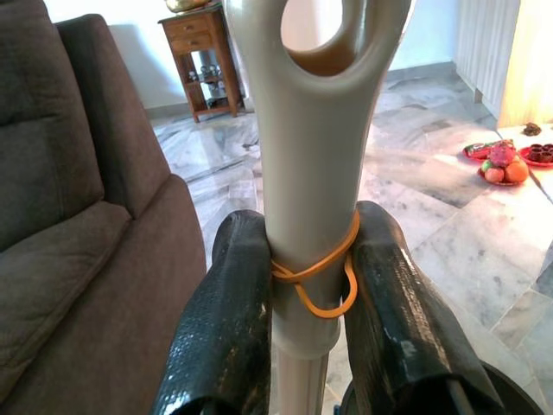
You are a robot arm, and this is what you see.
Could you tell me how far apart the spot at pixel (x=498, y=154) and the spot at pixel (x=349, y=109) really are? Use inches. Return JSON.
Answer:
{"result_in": 59.1}
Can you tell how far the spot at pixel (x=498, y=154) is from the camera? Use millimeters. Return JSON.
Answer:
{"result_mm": 1314}
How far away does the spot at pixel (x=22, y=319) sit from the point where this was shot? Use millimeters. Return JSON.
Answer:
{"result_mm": 500}
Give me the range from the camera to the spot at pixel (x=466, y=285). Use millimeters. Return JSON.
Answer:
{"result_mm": 1004}
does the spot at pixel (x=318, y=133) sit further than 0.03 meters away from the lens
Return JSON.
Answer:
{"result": true}
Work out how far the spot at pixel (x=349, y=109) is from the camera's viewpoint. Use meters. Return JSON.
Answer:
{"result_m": 0.061}
